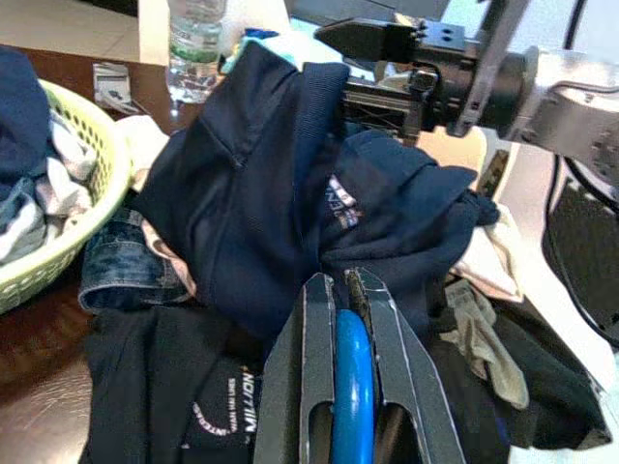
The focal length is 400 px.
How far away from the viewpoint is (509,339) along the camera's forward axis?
36.3cm

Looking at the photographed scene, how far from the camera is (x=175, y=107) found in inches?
21.62

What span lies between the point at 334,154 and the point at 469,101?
0.283 feet

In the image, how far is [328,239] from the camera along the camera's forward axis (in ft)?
0.925

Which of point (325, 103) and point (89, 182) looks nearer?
point (325, 103)

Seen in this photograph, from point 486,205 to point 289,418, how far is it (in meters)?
0.392

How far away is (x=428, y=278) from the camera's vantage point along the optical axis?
0.321 meters

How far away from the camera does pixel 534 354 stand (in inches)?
14.04

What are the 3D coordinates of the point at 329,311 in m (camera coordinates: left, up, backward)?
(-0.004, -0.018, -0.085)

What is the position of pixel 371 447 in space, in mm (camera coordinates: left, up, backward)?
(-10, -35, -63)

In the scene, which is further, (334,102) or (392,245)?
(392,245)

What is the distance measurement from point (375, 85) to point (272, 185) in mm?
85

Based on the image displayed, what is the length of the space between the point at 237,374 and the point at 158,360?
5.5 cm

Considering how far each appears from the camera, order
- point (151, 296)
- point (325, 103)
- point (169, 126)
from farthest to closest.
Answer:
point (169, 126) > point (151, 296) > point (325, 103)

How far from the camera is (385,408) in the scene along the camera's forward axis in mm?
66

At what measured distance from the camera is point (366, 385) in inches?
2.61

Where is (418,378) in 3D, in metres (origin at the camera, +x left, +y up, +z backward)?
(-0.019, -0.027, -0.070)

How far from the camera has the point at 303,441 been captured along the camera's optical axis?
0.062 metres

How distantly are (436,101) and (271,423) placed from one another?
0.217 metres

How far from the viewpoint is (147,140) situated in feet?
1.147

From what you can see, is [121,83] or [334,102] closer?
[334,102]

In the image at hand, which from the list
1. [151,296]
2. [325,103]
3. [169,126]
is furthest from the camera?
[169,126]

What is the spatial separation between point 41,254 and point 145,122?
0.174 meters
